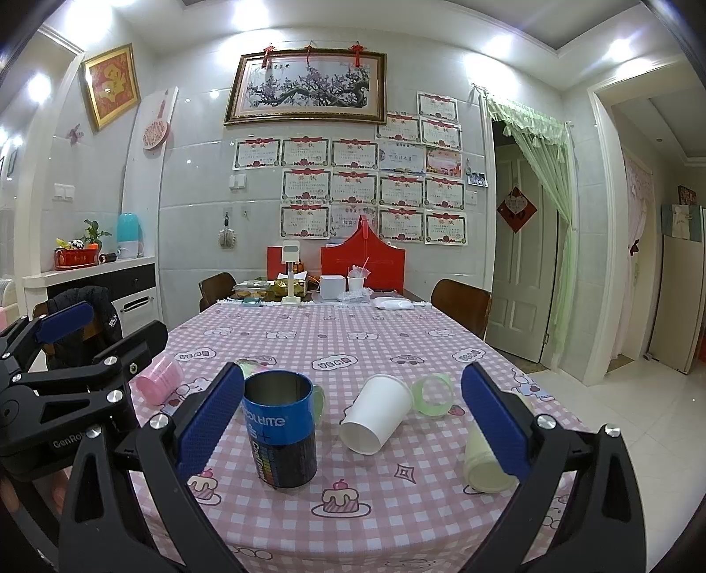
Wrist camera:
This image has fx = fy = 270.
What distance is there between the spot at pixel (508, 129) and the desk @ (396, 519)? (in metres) My estimate is 2.024 m.
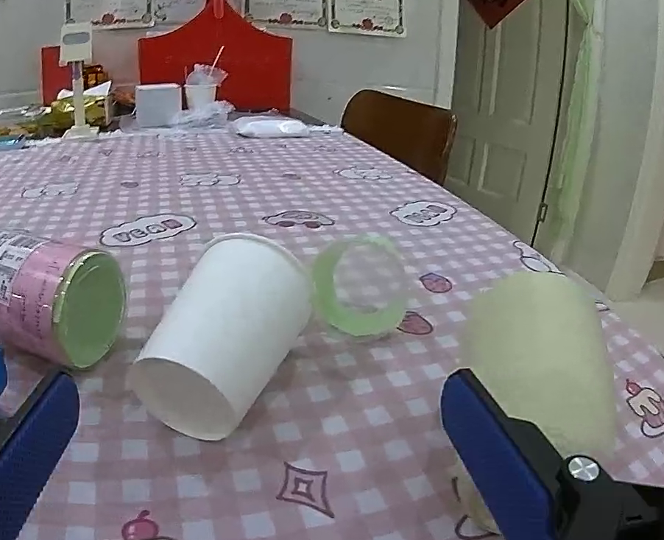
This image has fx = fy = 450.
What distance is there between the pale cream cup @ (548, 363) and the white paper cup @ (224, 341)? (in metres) My estimate is 0.132 m.
